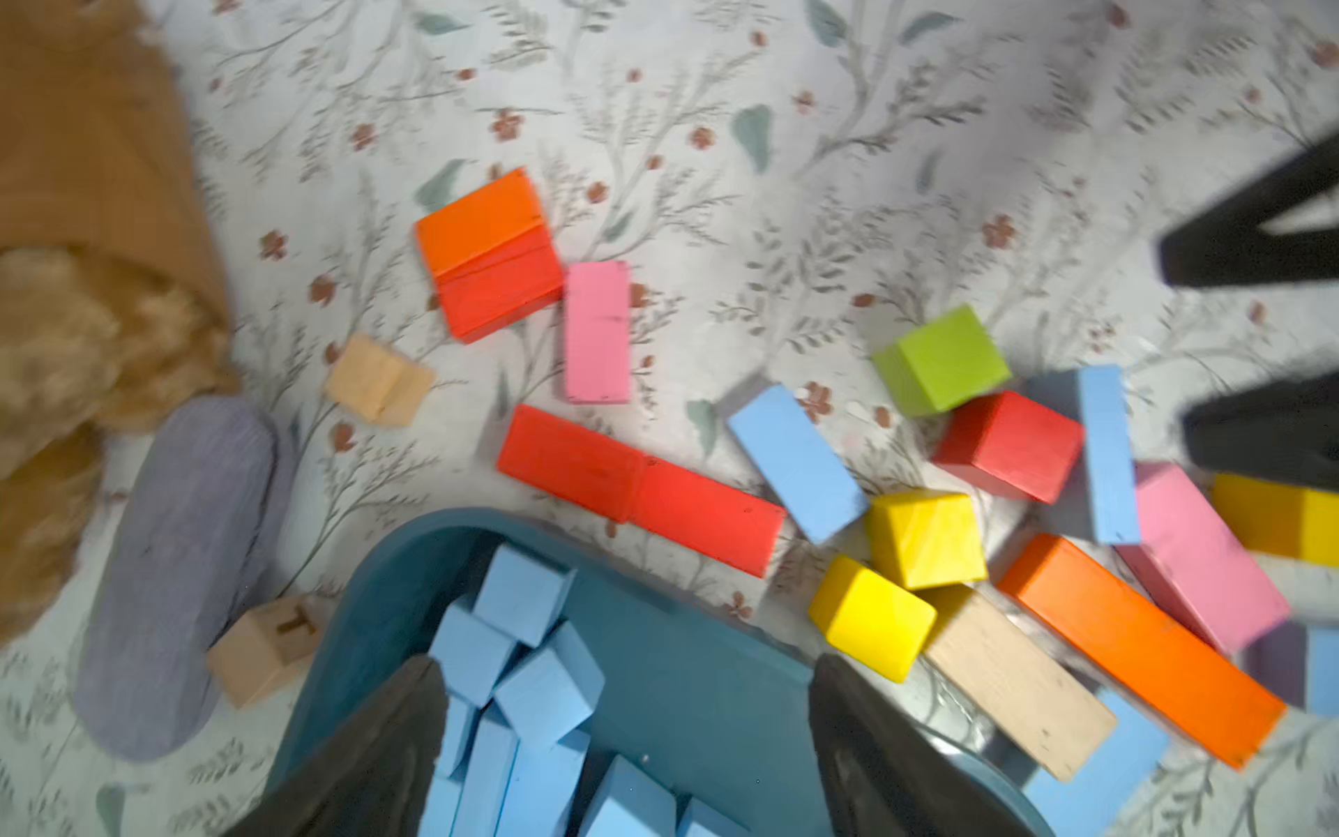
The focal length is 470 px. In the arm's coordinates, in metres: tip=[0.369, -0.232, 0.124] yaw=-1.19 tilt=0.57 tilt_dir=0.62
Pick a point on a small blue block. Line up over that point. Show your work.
Small blue block: pixel (546, 695)
Spot straight below the gripper: (677, 560)
Gap right in the image: about -0.048 m
Gap up in the image: about -0.043 m
Image right, in the arm's axes = (cos(yaw), sin(yaw)) = (cos(-1.19), sin(-1.19)) = (0.372, -0.928)
Image up, in the arm's axes = (-sin(yaw), cos(yaw)) = (0.928, 0.372)
Move = gap right * image right + gap up * image up = -0.048 * (0.372, -0.928) + (-0.043) * (0.928, 0.372) = (-0.058, 0.029) m
Target = tip + move = (0.369, -0.232) + (-0.058, 0.029) = (0.311, -0.203) m
Length of the move = sqrt((-0.058)^2 + 0.029^2) = 0.065 m
Lined up already (within 0.02 m)? 0.065 >= 0.02, so no
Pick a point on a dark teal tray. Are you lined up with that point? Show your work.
Dark teal tray: pixel (704, 702)
Spot straight below the gripper: (677, 560)
Gap right in the image: about 0.011 m
Gap up in the image: about -0.055 m
Image right, in the arm's axes = (cos(yaw), sin(yaw)) = (cos(-1.19), sin(-1.19)) = (0.372, -0.928)
Image up, in the arm's axes = (-sin(yaw), cos(yaw)) = (0.928, 0.372)
Move = gap right * image right + gap up * image up = 0.011 * (0.372, -0.928) + (-0.055) * (0.928, 0.372) = (-0.047, -0.031) m
Target = tip + move = (0.369, -0.232) + (-0.047, -0.031) = (0.322, -0.263) m
Length of the move = sqrt((-0.047)^2 + (-0.031)^2) = 0.056 m
Lined up (within 0.02 m)? 0.056 >= 0.02, so no
